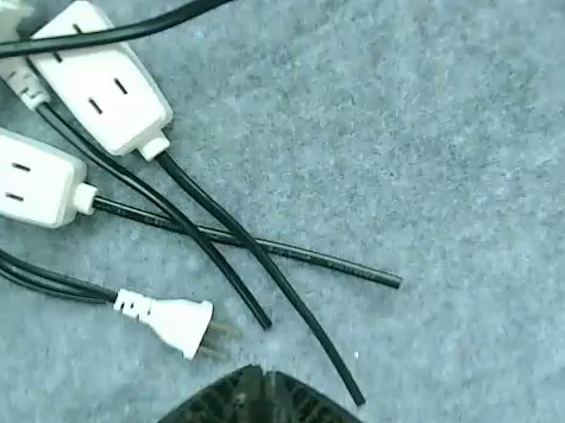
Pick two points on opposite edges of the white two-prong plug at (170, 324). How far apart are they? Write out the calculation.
Actual span ≈ 2.0 cm
Opposite edges: (161, 339), (188, 300)
Span in the image = √((188 - 161)² + (339 - 300)²) = 47 px
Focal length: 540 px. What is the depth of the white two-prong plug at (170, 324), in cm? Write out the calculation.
Depth = focal length × actual span / span in the image = 540 × 2.0 / 47 = 23.0 cm
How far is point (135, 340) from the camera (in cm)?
24.1
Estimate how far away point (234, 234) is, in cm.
22.2
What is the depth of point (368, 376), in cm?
24.3
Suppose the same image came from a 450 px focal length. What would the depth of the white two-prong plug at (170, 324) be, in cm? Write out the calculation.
Depth = focal length × actual span / span in the image = 450 × 2.0 / 47 = 19.1 cm
